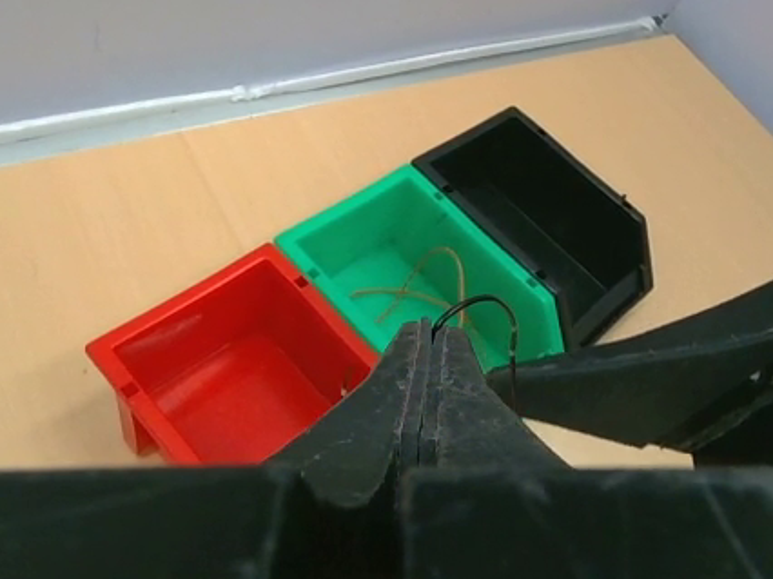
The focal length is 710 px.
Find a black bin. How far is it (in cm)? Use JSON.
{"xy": [519, 186], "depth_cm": 59.7}
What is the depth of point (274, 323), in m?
0.46
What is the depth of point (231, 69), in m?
0.59
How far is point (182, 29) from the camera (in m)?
0.53
